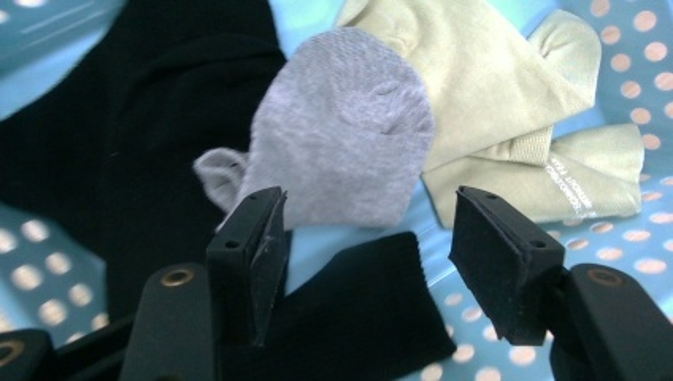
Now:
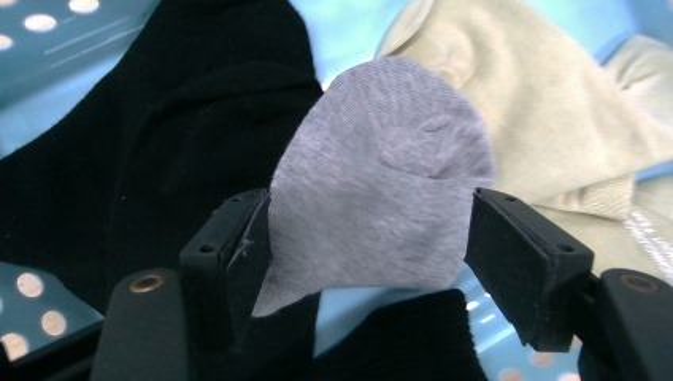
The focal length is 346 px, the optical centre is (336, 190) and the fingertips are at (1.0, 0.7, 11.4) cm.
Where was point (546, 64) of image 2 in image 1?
[478, 34]
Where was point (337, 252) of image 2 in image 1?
[306, 194]
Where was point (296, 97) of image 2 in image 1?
[262, 64]
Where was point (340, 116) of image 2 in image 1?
[306, 78]
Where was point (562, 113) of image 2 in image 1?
[491, 75]
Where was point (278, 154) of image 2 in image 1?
[250, 112]
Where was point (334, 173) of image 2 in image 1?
[302, 126]
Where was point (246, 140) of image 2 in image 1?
[220, 101]
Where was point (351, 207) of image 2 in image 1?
[317, 155]
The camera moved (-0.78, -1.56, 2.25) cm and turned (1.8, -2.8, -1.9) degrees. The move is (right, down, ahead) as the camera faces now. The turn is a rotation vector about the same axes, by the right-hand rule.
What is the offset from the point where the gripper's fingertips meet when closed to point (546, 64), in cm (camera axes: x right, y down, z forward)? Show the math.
Same point in image 1: (478, 34)
Lens distortion: small
Without the rotation = (478, 34) rotated by (-1.8, 2.8, 1.9) degrees = (501, 49)
Parallax in x = 501 − 546 = -45 px
Pixels from centre = 501 − 336 = 165 px
Depth = (focal length × move right − pixels from centre × move ahead) / parallax = (346 × (-0.78) − 165 × 2.25) / (-45) = (-269.88 − 371.25) / (-45) = -641.13 / (-45) = 14.2 cm
Right of the camera ≈ 8.7 cm
Down from the camera ≈ -5.3 cm
From the fingertips = (right, down, depth) − fingertips = (8.7, -5.3, 14.2) − (1.0, 0.7, 11.4) = (7.7, -6.0, 2.8) cm
Would closing now pinch that exact spot? no
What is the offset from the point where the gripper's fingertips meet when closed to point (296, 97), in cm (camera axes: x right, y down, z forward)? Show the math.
Same point in image 1: (262, 64)
Lens distortion: small
Without the rotation = (262, 64) rotated by (-1.8, 2.8, 1.9) degrees = (284, 75)
Parallax in y = 75 − 97 = -22 px
Pixels from centre = 75 − 190 = -115 px
Depth = (focal length × move down − pixels from centre × move ahead) / parallax = (346 × (-1.56) − (-115) × 2.25) / (-22) = (-539.76 − (-258.75)) / (-22) = -281.01 / (-22) = 12.8 cm
Right of the camera = (x − centre x) × depth / focal length = (296 − 336) × 12.8 / 346 = -1.5 cm
Down from the camera = (y − centre y) × depth / focal length = (97 − 190) × 12.8 / 346 = -3.4 cm
From the fingertips = (right, down, depth) − fingertips = (-1.5, -3.4, 12.8) − (1.0, 0.7, 11.4) = (-2.5, -4.1, 1.4) cm
Would closing now pinch that exact spot? no
